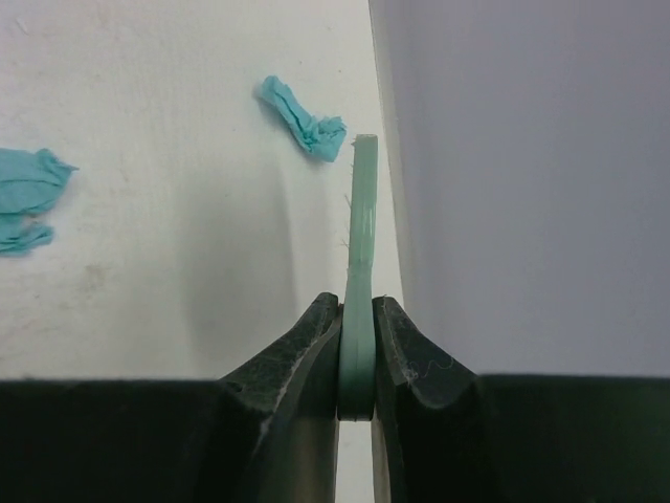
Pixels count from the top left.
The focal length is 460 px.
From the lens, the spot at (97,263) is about 26.0 cm away.
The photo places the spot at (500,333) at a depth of 39.4 cm.
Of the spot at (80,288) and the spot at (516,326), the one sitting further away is the spot at (516,326).
